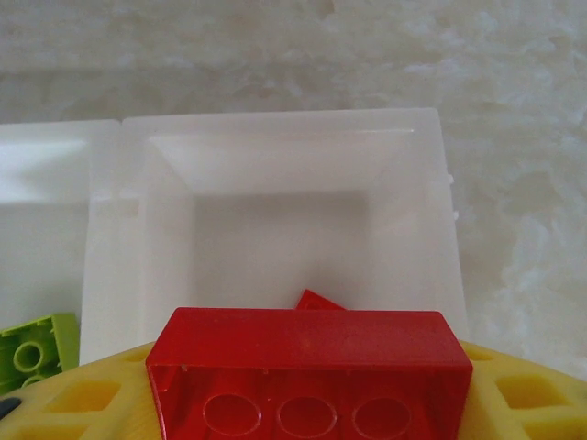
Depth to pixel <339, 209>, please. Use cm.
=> Pixel <339, 209> sits about 20.4 cm away.
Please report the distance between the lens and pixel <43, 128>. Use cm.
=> I'd say 13.3 cm.
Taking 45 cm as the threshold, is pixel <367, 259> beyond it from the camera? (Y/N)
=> N
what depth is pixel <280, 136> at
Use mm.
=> The camera is 134 mm from pixel <280, 136>.
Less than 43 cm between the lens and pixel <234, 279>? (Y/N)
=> Y
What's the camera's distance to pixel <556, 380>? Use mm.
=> Approximately 62 mm.
